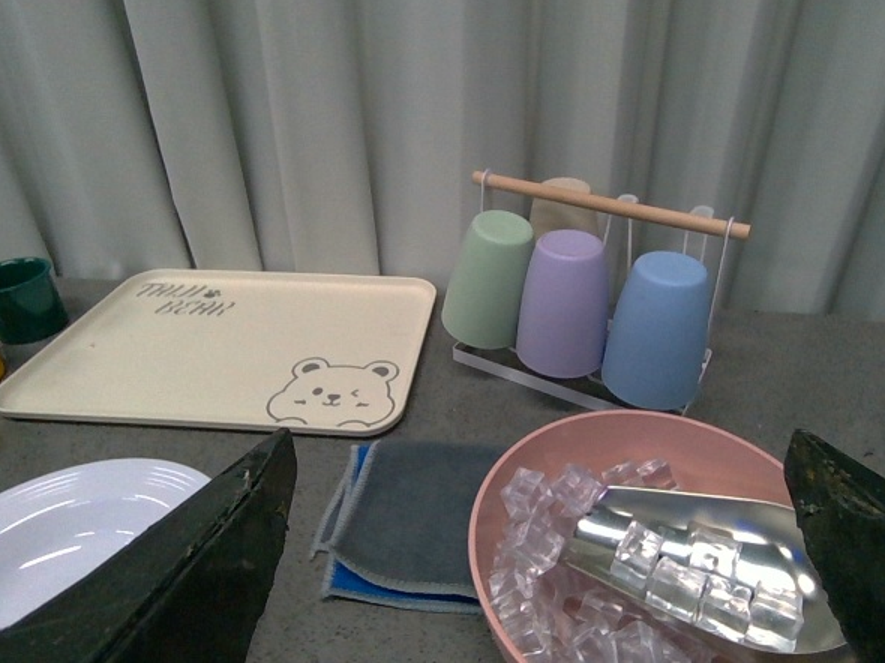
From the lens, the scoop @ column 659, row 545 is about 315 mm away.
The off-center distance of the scoop @ column 659, row 545 from the gripper centerline is 87 mm right.
The TCP, moving up or down in the tool frame to center on the scoop @ column 659, row 545, needs to go 196 mm down.
